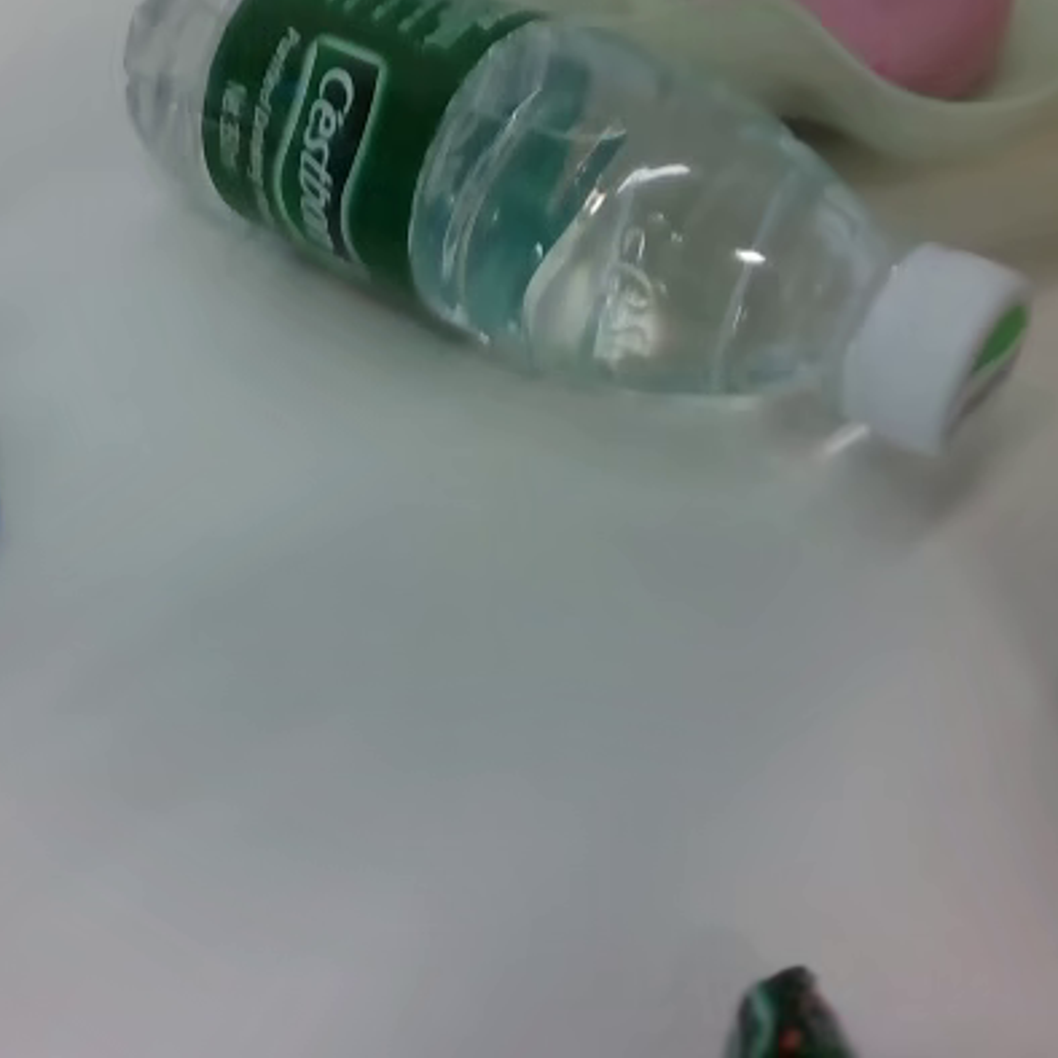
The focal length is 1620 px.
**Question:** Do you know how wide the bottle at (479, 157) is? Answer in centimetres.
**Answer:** A gripper closing on the bottle at (479, 157) needs an opening of about 5.8 cm.

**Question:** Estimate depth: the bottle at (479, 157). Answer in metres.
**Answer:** The bottle at (479, 157) appears at a camera distance of 0.279 m.

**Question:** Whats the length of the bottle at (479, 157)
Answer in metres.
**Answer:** Taking its longest dimension, the bottle at (479, 157) measures about 0.178 m.

